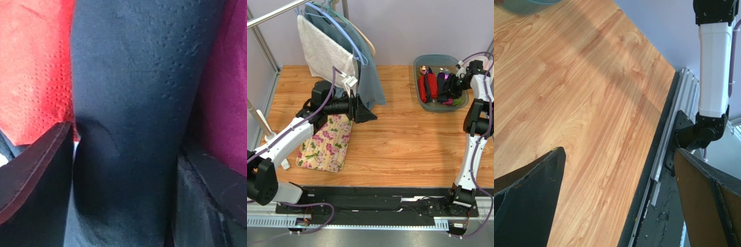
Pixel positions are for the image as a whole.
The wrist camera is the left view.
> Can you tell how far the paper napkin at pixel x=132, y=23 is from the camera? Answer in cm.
Around 9.8 cm
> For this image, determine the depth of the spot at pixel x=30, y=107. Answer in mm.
Around 149 mm
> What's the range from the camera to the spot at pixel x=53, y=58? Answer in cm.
Around 13.6 cm
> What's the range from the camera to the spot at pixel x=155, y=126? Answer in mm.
Around 109 mm
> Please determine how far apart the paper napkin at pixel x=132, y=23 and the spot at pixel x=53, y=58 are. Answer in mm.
Around 46 mm
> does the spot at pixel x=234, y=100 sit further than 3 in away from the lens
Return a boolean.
True
